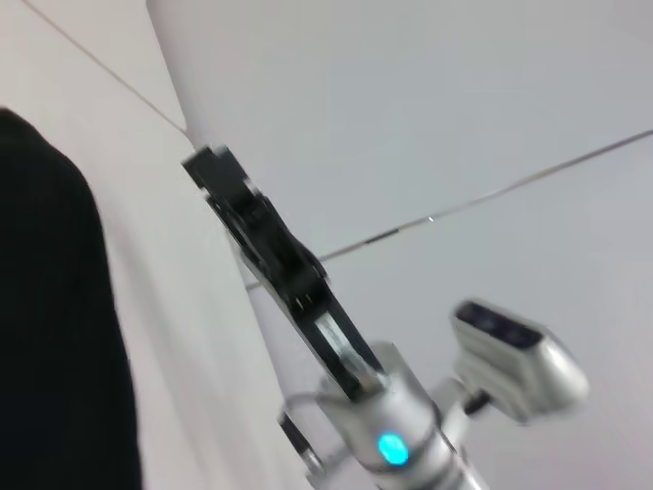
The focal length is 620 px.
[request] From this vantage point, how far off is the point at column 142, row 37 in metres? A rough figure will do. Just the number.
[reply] 0.67
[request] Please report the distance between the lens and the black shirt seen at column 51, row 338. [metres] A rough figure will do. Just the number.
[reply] 0.29
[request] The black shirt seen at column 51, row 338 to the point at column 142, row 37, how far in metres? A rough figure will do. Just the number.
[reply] 0.47
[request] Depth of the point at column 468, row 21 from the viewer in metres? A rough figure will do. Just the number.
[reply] 0.67
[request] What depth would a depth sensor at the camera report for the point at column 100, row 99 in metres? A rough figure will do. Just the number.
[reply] 0.49
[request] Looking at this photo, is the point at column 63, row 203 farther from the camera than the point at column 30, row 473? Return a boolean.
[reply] True
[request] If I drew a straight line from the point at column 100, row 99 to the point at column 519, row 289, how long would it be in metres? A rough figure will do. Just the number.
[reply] 0.44
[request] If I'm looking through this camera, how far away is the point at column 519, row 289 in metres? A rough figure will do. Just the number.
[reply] 0.65
